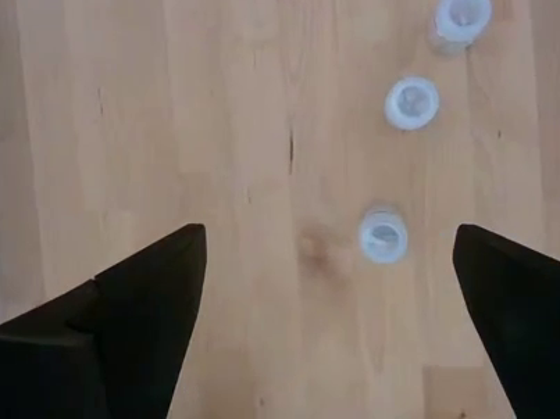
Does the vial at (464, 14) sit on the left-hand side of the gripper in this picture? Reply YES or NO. NO
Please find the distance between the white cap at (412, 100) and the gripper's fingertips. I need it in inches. 7.9 inches
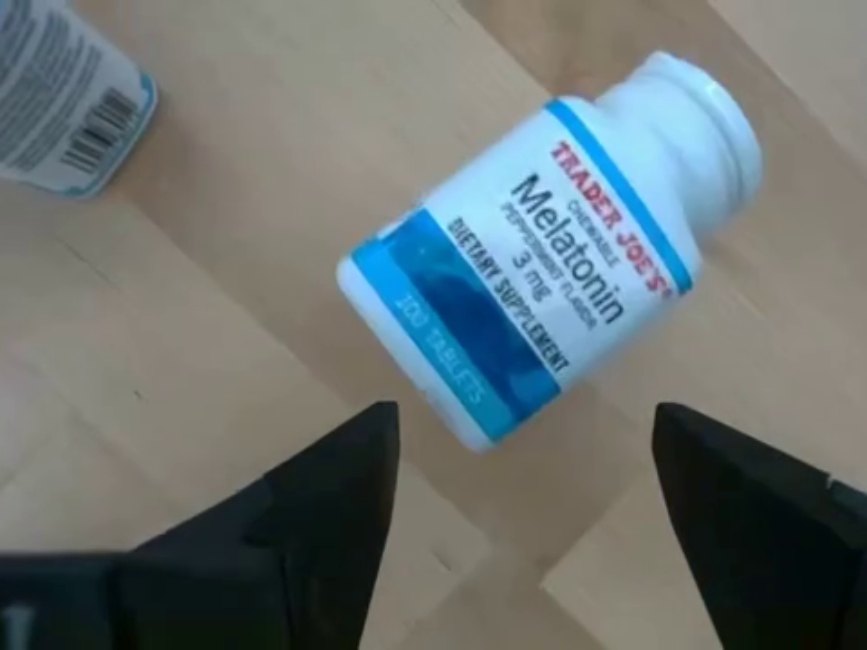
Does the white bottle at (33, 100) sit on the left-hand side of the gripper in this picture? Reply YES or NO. YES
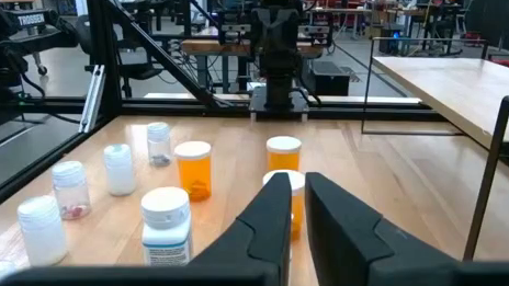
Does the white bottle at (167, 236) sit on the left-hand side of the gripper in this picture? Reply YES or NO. YES
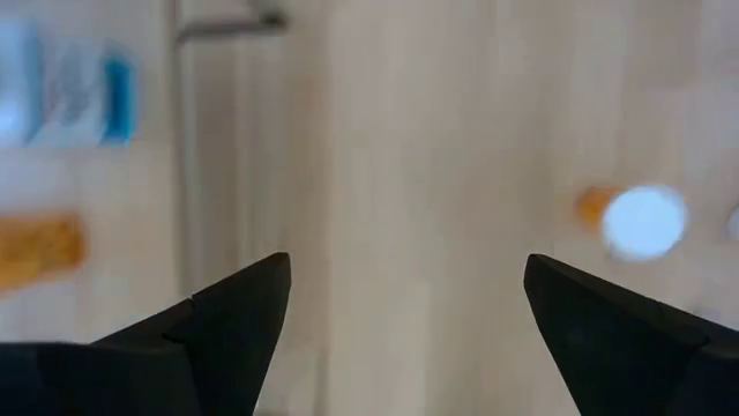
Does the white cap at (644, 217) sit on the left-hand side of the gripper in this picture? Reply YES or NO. NO
